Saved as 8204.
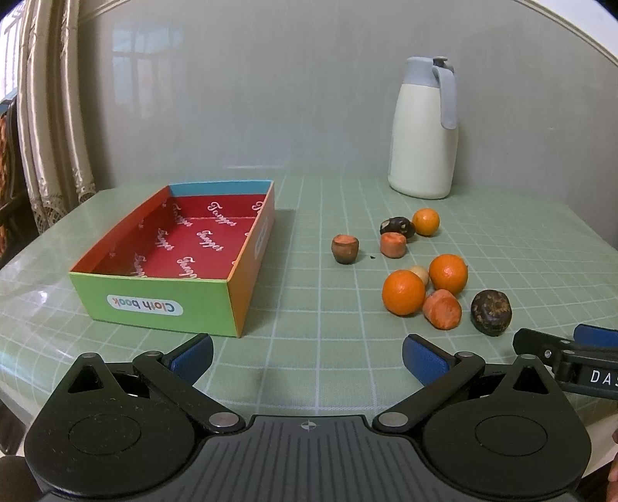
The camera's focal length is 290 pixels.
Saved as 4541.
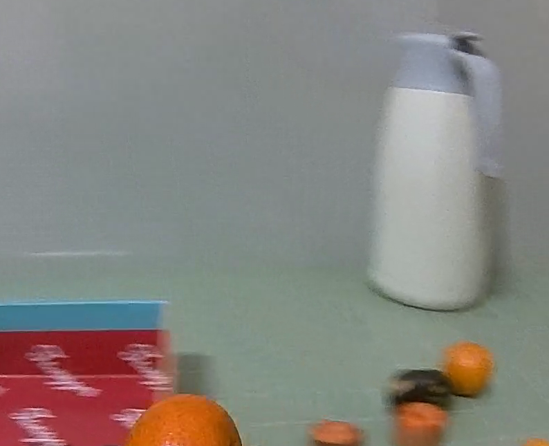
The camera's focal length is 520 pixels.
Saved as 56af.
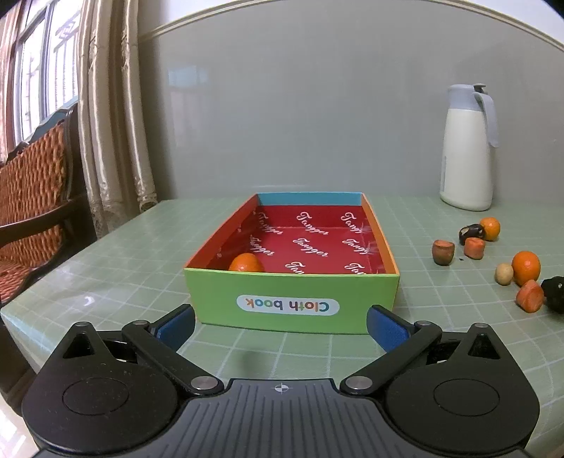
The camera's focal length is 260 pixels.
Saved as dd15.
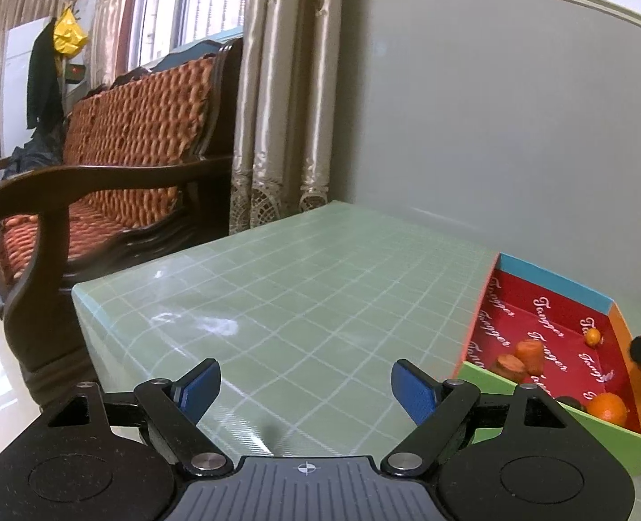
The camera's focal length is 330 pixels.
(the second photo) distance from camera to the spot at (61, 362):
32.7 centimeters
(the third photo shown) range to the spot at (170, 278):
29.4 centimeters
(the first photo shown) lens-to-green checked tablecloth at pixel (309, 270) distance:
30.3 centimeters
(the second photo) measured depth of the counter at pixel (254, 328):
43.0 centimeters
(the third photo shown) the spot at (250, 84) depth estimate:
55.5 centimeters
